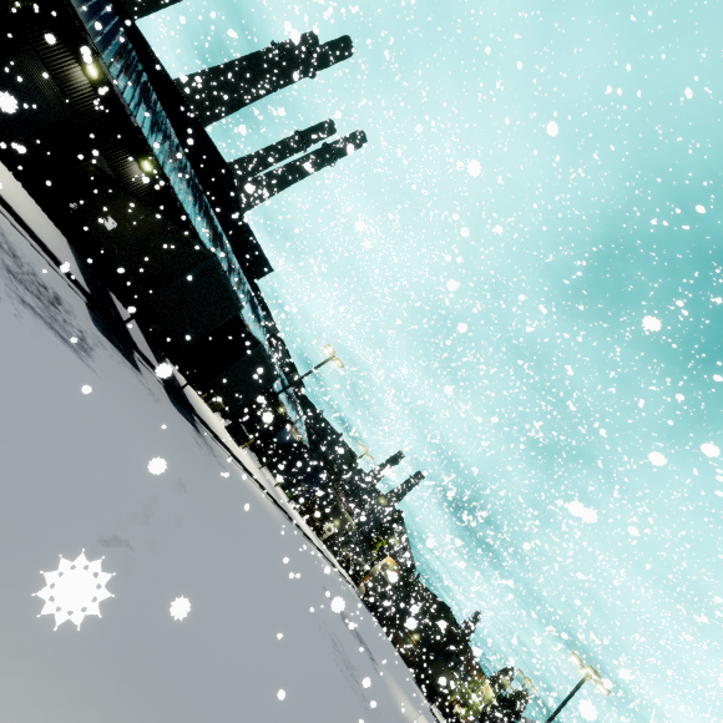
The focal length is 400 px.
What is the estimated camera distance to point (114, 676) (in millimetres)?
3866

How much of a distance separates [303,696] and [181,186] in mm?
23973

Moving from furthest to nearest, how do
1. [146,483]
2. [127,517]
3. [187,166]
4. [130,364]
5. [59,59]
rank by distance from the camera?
[187,166], [59,59], [130,364], [146,483], [127,517]

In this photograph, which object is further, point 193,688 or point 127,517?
point 127,517

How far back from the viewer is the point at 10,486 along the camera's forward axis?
4253mm

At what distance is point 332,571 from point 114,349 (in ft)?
113

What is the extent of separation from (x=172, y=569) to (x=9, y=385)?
3800mm

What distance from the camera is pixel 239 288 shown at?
29.9 metres

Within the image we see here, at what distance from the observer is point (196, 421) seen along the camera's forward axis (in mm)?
19969

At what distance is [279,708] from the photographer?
23.0 feet

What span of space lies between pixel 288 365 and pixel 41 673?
5295cm

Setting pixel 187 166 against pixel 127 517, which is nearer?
pixel 127 517

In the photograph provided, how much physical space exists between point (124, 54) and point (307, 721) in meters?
27.4

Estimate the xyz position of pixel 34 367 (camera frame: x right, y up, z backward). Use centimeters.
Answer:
(-563, -10, -676)

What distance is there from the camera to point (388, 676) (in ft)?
85.1

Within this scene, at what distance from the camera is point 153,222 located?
1691 centimetres

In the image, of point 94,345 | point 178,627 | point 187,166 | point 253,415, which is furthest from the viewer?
point 253,415

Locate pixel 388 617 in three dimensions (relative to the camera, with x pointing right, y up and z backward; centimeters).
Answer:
(424, -4211, -6489)

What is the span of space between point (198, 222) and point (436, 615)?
67.3 m

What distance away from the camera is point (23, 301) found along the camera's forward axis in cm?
834

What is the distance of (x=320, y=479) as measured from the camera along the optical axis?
5777 centimetres

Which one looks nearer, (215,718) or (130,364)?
(215,718)

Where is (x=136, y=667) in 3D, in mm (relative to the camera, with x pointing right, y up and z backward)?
(-2452, -3323, -4238)
